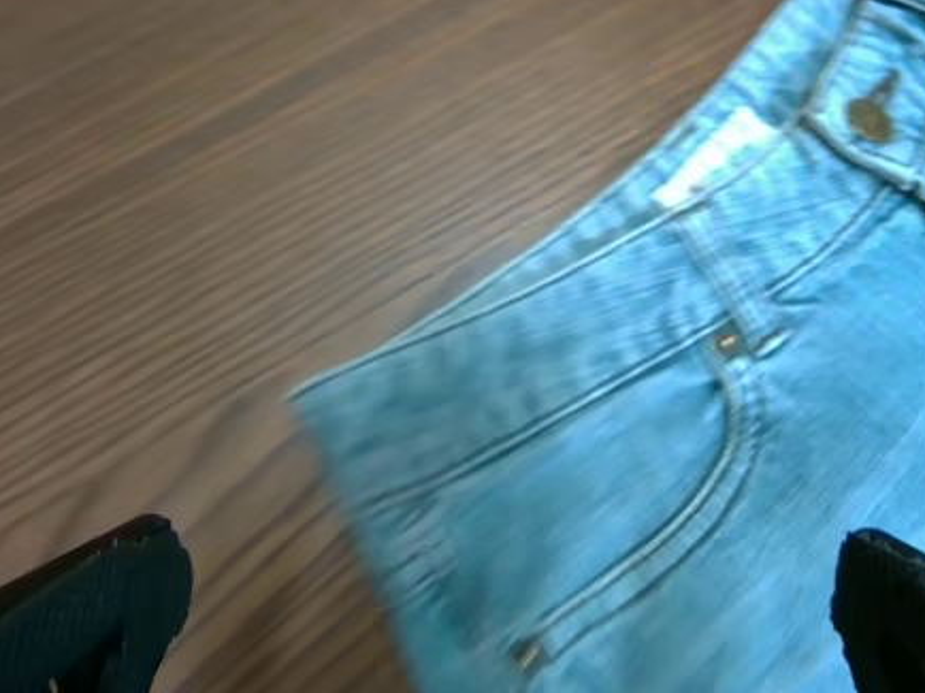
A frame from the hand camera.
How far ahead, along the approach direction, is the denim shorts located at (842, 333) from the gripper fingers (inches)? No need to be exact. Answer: 5 inches
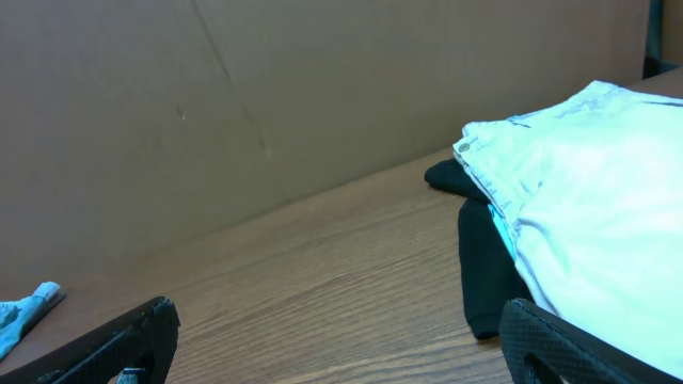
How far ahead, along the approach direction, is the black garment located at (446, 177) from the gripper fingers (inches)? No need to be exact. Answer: 15 inches
